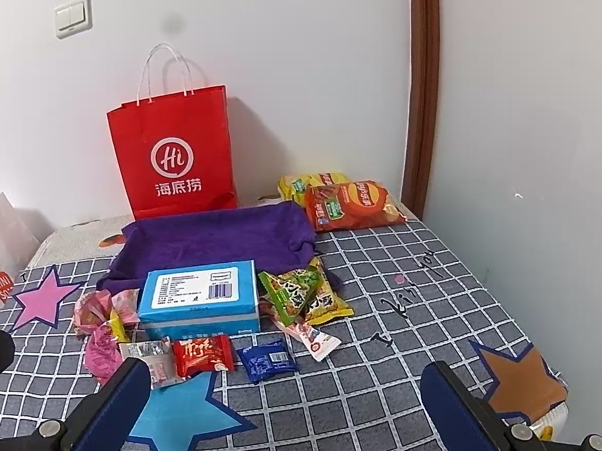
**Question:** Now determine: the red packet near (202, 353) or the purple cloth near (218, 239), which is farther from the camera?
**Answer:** purple cloth

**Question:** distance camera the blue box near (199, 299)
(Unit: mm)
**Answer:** 387

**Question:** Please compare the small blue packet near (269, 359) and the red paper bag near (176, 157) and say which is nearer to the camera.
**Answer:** small blue packet

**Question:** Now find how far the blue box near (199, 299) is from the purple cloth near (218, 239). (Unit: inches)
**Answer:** 9.0

